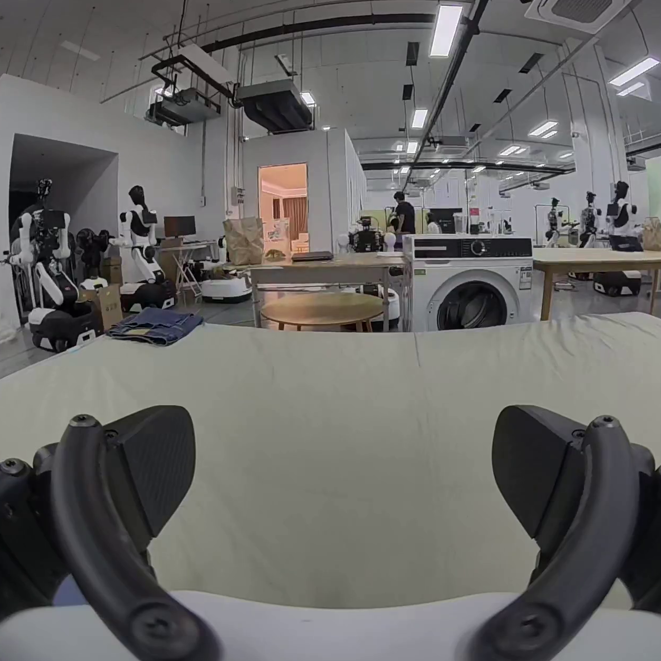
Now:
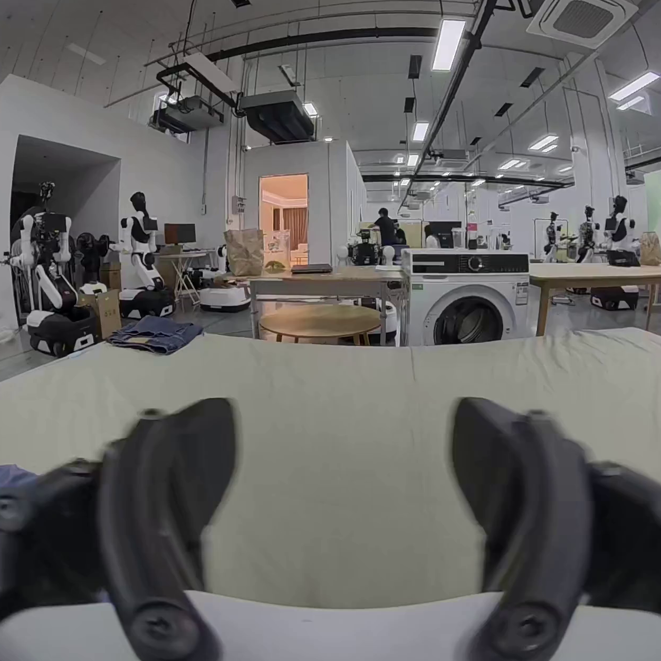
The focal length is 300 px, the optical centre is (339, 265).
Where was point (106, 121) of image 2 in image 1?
[102, 116]
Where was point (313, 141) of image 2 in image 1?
[311, 130]
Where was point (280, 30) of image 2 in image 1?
[276, 20]
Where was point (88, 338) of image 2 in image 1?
[90, 333]
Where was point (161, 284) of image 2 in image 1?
[162, 277]
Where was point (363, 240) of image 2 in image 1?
[364, 227]
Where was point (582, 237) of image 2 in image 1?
[584, 223]
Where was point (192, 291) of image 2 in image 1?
[193, 283]
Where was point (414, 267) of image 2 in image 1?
[416, 252]
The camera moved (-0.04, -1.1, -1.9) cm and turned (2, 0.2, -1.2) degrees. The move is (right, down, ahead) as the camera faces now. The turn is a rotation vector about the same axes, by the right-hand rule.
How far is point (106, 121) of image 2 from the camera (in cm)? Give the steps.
Match in image 1: (102, 116)
Lens distortion: too large to triangulate
Estimated depth ≈ 341.9 cm
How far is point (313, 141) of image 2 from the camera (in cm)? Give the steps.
Match in image 1: (311, 130)
Lens distortion: too large to triangulate
Estimated depth ≈ 632.4 cm
